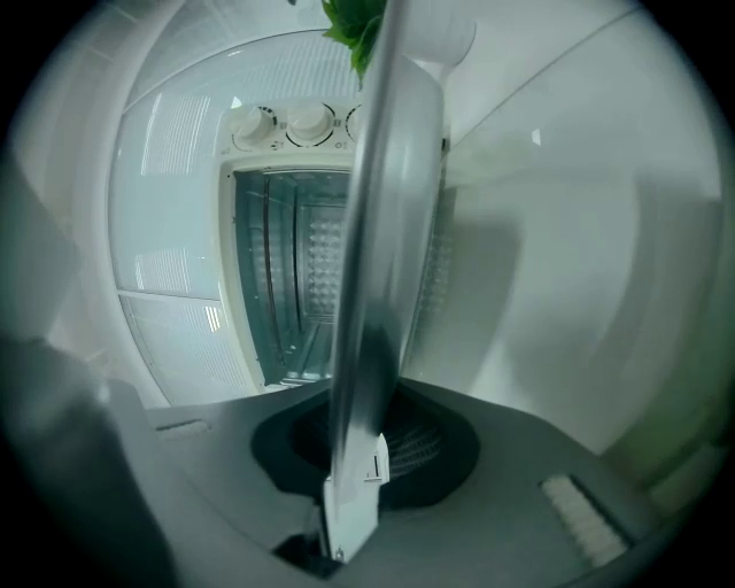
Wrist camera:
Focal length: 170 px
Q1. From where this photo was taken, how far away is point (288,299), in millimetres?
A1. 373 millimetres

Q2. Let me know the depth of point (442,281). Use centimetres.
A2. 17.7 centimetres

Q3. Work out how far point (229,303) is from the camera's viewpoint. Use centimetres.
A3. 18.1 centimetres

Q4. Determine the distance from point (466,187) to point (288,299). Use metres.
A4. 0.382 metres

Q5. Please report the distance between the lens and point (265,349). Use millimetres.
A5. 247 millimetres

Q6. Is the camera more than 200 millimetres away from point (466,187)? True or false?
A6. false

